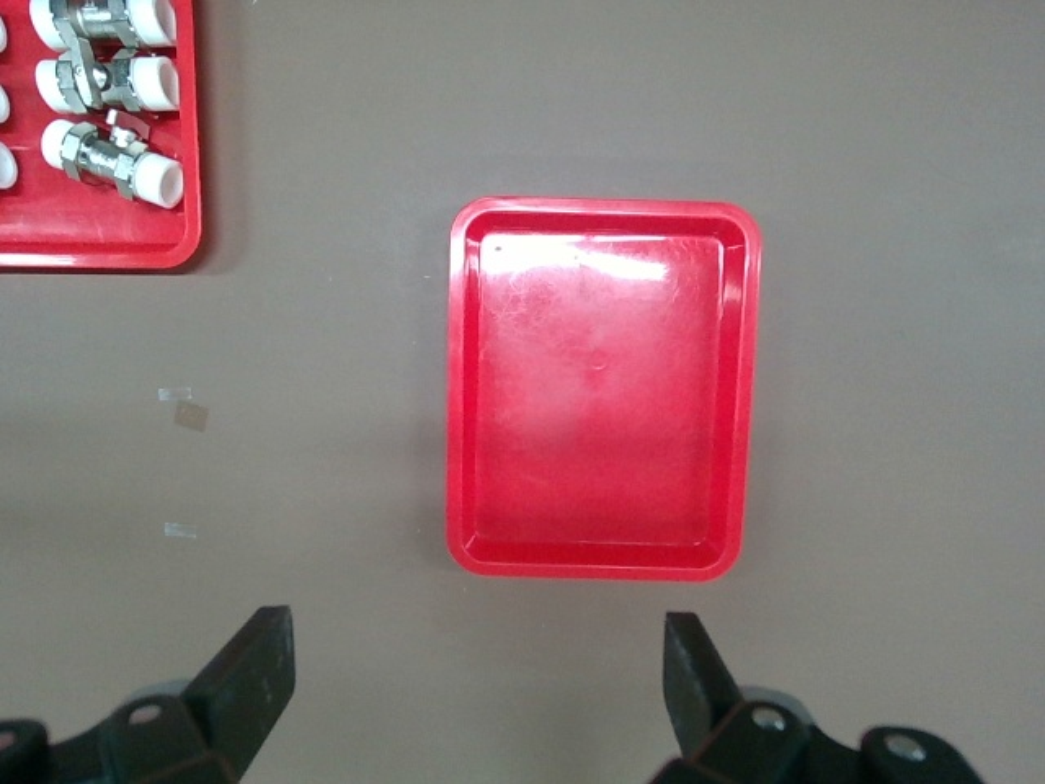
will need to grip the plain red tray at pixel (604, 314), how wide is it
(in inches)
about 10.4 inches
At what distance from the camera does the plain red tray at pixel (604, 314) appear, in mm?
about 568 millimeters
